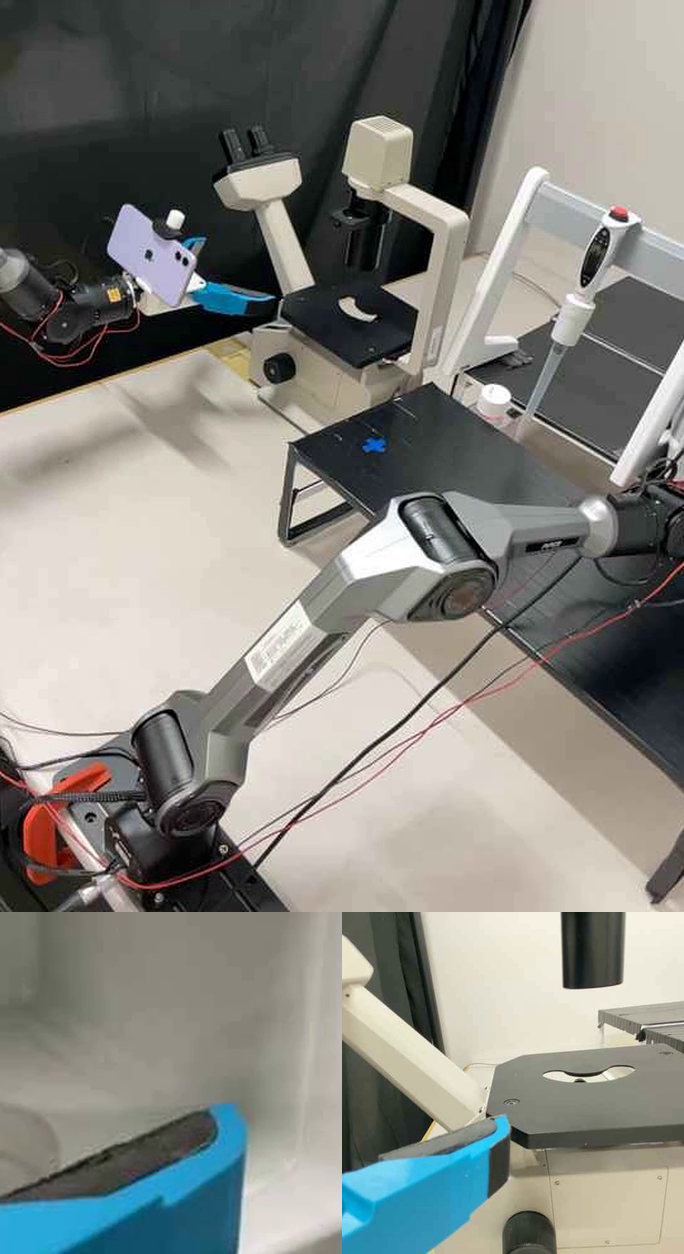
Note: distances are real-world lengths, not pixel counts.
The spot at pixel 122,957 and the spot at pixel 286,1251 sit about 6.6 inches from each other.
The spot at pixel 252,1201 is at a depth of 9.8 inches.
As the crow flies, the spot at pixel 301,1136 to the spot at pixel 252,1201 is 1.1 inches.
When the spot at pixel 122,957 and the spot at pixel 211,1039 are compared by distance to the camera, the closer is the spot at pixel 211,1039.
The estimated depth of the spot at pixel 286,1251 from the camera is 9.0 inches.
